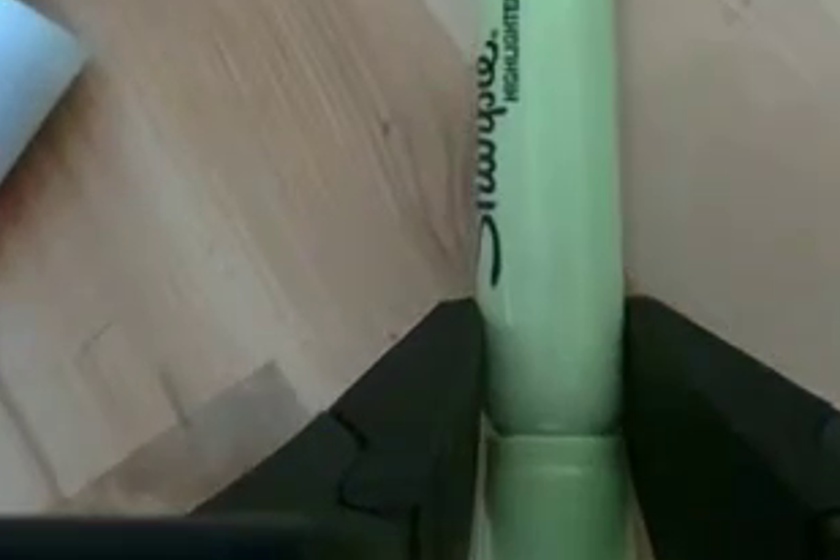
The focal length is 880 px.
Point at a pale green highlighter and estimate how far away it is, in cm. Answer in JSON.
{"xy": [542, 101], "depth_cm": 9.9}
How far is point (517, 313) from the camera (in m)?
0.097
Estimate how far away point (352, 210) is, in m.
0.108
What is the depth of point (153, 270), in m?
0.108
